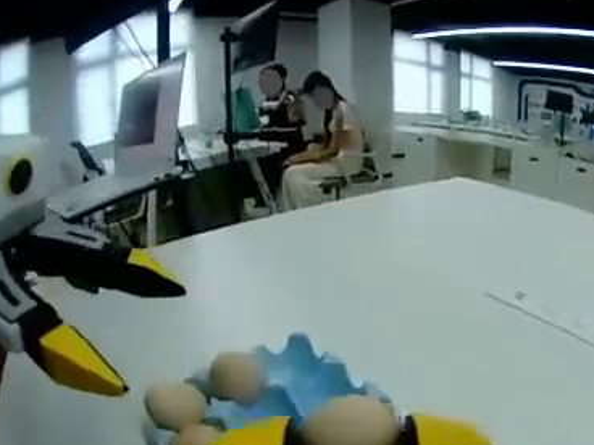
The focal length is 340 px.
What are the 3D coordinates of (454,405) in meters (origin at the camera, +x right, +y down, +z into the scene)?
(0.117, 0.139, 0.209)

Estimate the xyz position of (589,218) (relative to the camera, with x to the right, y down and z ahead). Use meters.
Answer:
(0.725, -0.034, 0.616)

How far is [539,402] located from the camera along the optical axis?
0.189 metres

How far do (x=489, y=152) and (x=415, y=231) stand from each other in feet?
10.645

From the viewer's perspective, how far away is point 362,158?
2.232 meters

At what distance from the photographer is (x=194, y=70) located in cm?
389.4

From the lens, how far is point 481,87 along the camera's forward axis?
5.413 meters

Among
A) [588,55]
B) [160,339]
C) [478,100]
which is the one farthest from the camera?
[478,100]

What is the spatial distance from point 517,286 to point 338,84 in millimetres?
4117

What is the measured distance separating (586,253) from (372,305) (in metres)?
0.429

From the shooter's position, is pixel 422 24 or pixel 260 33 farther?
pixel 422 24

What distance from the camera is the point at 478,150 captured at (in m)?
3.053

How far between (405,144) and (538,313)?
3.150m

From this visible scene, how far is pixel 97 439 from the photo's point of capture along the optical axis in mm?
195

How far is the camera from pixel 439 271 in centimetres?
42.0

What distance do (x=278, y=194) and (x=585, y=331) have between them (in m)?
2.071

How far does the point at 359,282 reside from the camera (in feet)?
1.350

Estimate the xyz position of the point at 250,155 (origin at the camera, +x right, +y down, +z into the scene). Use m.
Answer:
(-0.285, -0.408, 2.031)

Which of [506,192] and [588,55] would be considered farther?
[588,55]

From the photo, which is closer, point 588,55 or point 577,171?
point 577,171

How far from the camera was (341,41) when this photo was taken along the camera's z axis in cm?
382.3

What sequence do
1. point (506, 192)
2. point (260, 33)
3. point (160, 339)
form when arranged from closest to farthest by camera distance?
point (160, 339) → point (506, 192) → point (260, 33)

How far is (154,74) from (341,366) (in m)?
0.745
